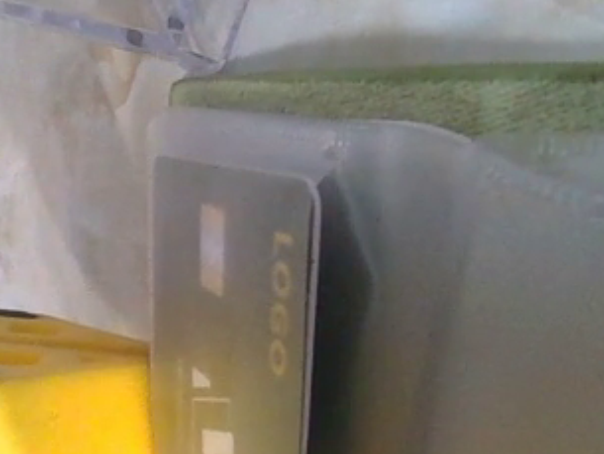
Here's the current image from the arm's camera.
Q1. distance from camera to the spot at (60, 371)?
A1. 11.8 centimeters

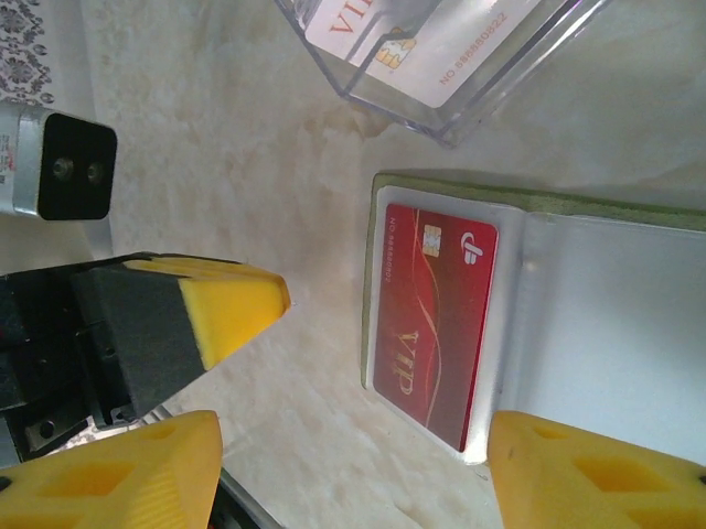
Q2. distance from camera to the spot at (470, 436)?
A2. 15.6 centimeters

